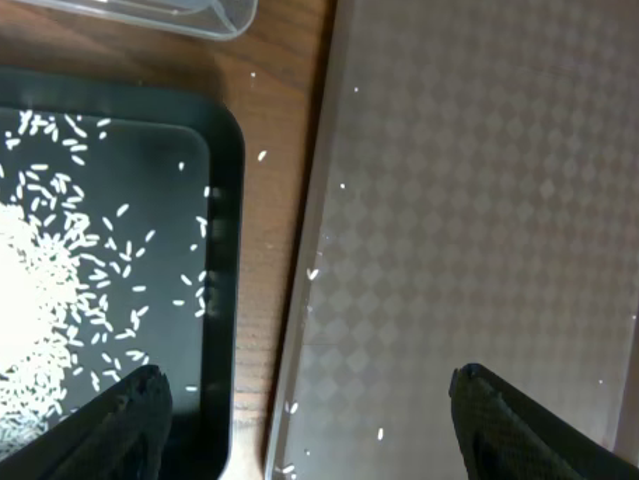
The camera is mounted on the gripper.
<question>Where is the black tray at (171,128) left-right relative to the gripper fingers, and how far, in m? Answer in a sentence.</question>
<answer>Compared with the fingertips, the black tray at (171,128) sits off to the side by 0.067 m to the left.</answer>
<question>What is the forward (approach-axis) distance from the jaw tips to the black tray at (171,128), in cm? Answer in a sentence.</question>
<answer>The forward distance from the fingertips along the tool axis to the black tray at (171,128) is 15.5 cm.</answer>
